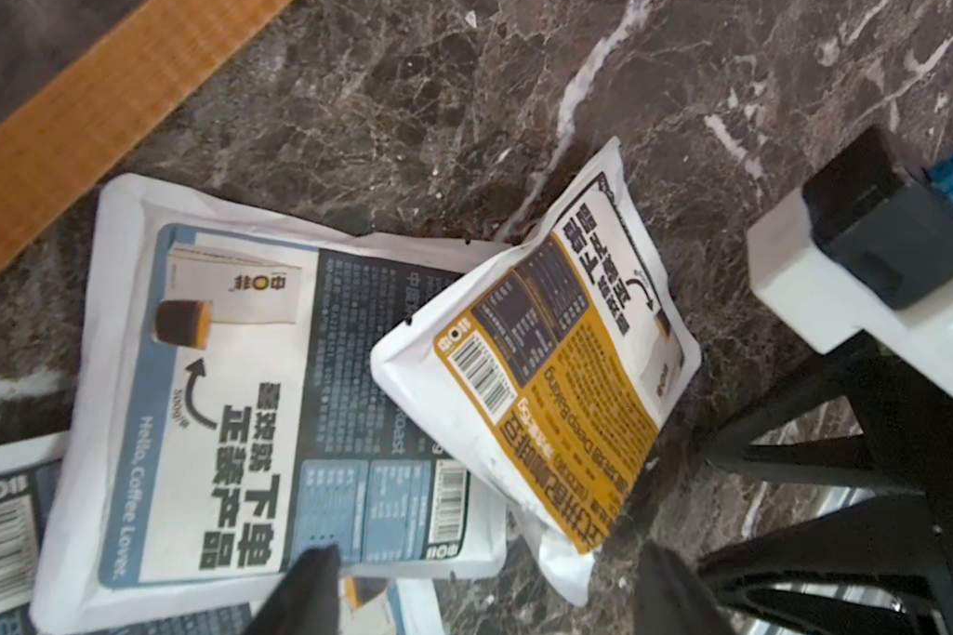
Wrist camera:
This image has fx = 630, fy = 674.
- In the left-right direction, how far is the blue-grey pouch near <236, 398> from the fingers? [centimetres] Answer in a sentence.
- The side-to-side move that centers the gripper on the blue-grey pouch near <236, 398> is 6.2 cm left.
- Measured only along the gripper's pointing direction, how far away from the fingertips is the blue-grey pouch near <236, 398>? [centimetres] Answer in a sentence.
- Measured along the approach axis, the fingertips are short of the blue-grey pouch near <236, 398> by 5.7 cm.
